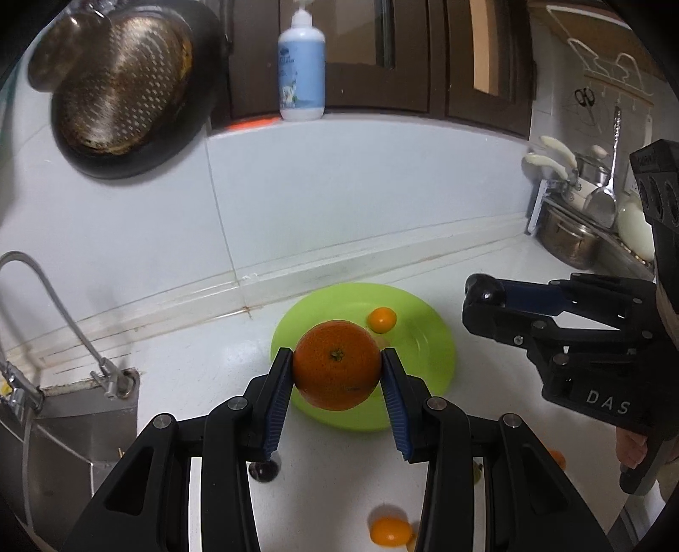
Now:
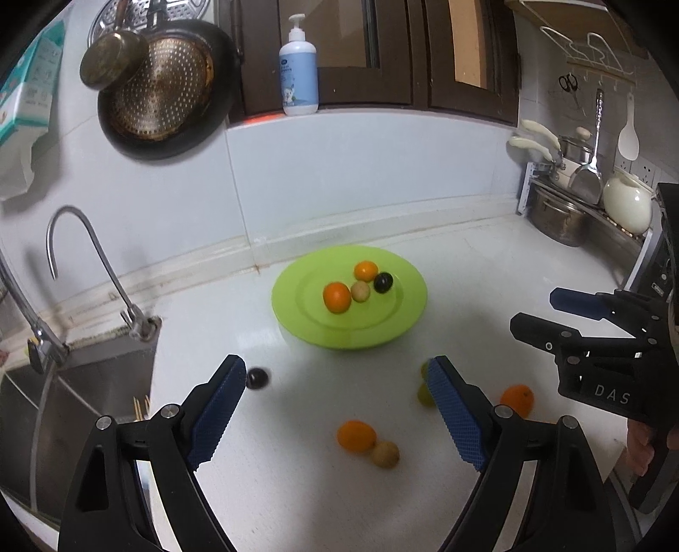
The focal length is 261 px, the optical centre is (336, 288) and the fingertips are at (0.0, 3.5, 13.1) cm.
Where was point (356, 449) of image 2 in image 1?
[391, 542]
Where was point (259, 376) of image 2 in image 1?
[268, 470]
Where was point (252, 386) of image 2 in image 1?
[261, 480]
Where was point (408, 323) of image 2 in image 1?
[440, 385]
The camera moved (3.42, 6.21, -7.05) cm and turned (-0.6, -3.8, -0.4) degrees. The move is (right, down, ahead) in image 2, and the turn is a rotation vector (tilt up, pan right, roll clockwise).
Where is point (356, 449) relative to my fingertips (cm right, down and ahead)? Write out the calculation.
Match in image 1: (391, 542)
Lens distortion: too large to triangulate
Depth by eye ≈ 19.8 cm
Right of the camera ≈ 1.7 cm
Down from the camera ≈ 14.1 cm
Offset = (right, down, depth) − fingertips = (1.7, 14.1, 19.8) − (0.0, 3.5, 13.1) = (1.7, 10.6, 6.7) cm
Is that point where the fingertips would close? no
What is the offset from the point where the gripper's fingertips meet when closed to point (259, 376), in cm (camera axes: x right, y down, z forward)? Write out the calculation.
Match in image 1: (268, 470)
Lens distortion: too large to triangulate
Depth by eye ≈ 26.0 cm
Right of the camera ≈ -8.2 cm
Down from the camera ≈ 9.5 cm
Offset = (right, down, depth) − fingertips = (-8.2, 9.5, 26.0) − (0.0, 3.5, 13.1) = (-8.2, 6.0, 12.9) cm
Is that point where the fingertips would close? no
